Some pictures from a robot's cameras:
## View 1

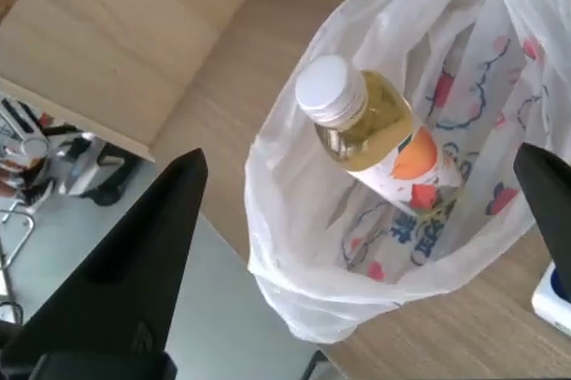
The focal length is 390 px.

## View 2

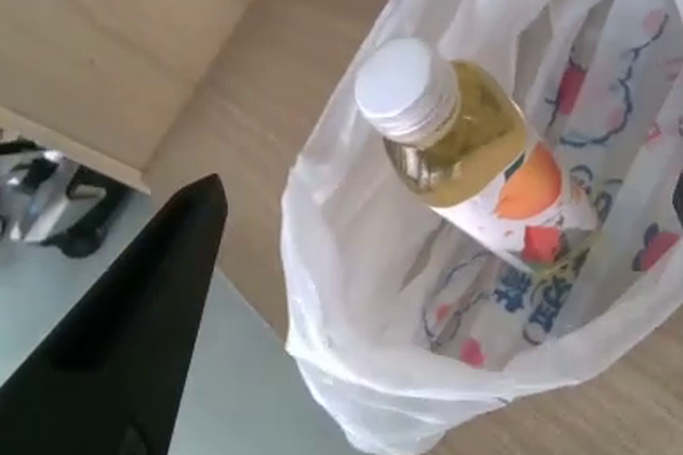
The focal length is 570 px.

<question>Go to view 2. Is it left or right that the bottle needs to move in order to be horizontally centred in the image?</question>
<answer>left</answer>
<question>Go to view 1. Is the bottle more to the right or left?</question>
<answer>right</answer>
